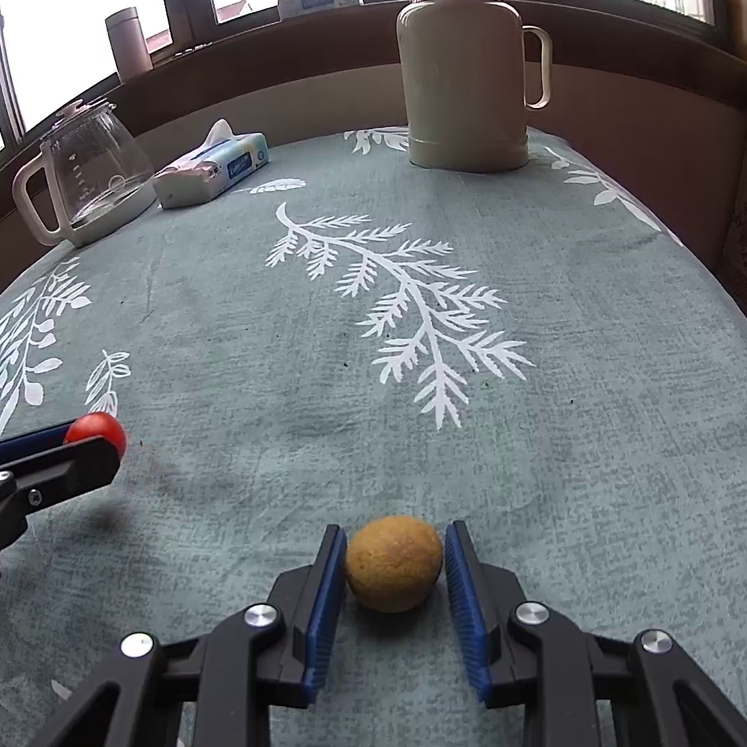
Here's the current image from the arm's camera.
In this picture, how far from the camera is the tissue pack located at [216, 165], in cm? Around 37 centimetres.
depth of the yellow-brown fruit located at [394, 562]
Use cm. It's 10 centimetres away.
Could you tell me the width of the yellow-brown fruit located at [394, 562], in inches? 1 inch or so.
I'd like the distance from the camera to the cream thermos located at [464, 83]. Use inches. 11 inches from the camera.
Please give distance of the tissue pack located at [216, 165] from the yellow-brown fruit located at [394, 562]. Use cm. The distance is about 47 centimetres.
